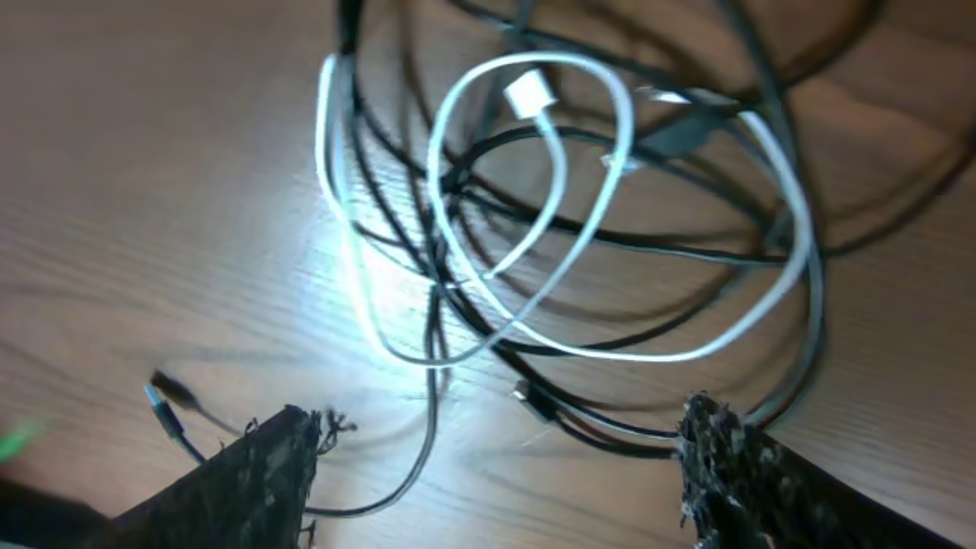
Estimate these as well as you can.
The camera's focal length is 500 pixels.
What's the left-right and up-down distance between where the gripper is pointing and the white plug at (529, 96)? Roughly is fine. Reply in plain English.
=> Slide 18 millimetres to the right and 53 millimetres up.
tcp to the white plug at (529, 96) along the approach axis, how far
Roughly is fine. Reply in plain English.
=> 138 millimetres ahead.
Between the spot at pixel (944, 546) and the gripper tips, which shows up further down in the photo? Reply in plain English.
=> In the photo, the spot at pixel (944, 546) appears further down.
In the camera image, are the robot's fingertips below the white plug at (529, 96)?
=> Yes.
